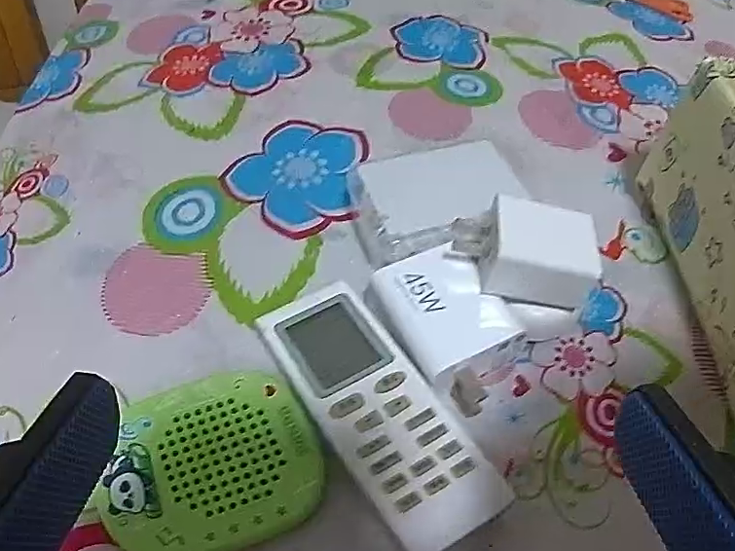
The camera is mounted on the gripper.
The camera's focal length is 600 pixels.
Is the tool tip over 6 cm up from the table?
Yes.
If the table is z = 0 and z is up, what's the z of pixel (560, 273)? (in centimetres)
4.5 cm.
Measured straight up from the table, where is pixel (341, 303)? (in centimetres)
1.8 cm.
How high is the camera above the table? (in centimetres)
22.8 cm.
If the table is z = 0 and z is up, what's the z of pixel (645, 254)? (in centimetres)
0.0 cm.
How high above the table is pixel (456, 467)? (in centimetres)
2.0 cm.
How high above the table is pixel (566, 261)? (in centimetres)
4.8 cm.
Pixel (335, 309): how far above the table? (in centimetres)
1.8 cm.
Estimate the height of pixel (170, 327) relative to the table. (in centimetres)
0.0 cm.
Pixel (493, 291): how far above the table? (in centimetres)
2.9 cm.
